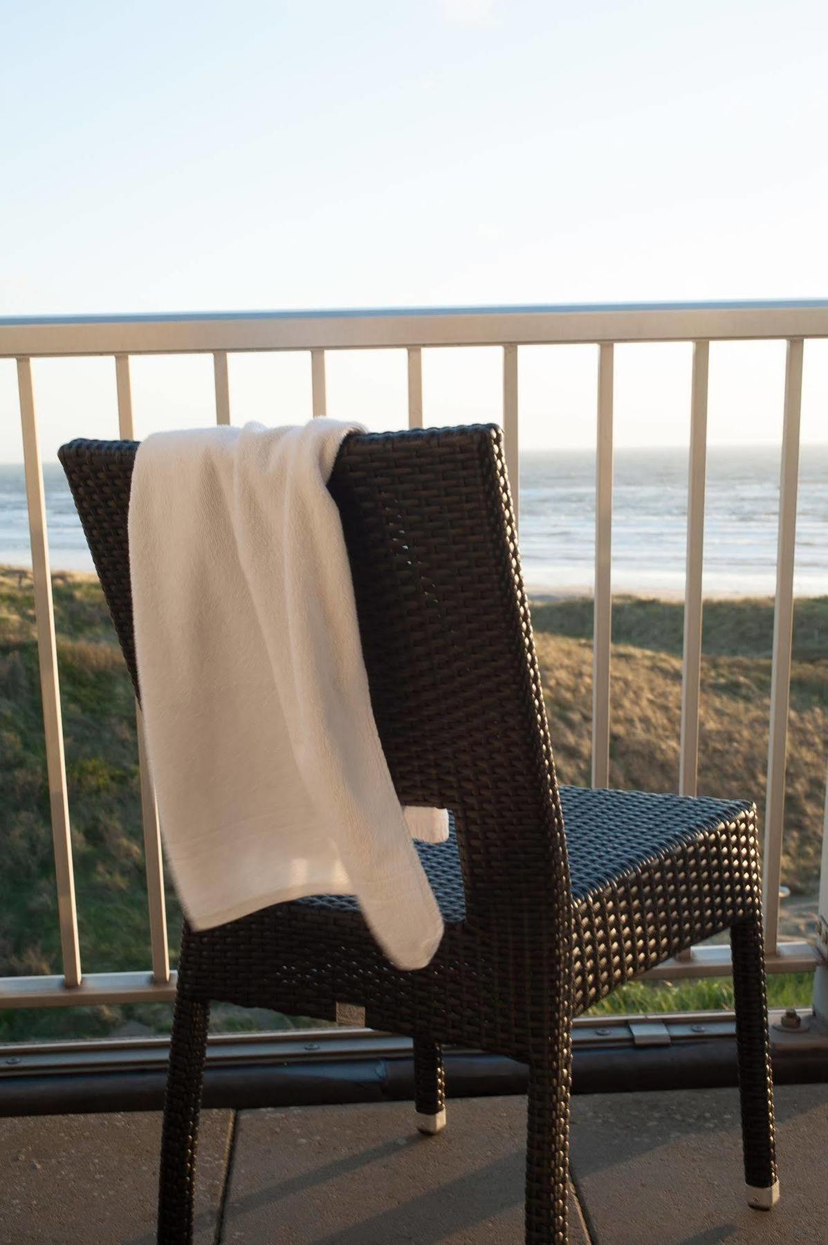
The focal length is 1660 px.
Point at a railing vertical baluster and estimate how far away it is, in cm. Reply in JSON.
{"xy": [48, 678], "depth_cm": 211.2}
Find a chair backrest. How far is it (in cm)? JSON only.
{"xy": [421, 647], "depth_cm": 143.1}
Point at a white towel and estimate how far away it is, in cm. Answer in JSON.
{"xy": [264, 687], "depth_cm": 151.5}
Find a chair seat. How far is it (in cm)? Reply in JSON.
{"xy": [624, 879], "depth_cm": 160.1}
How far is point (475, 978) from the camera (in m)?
1.524
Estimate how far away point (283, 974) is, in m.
1.644
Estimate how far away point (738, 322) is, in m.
2.058
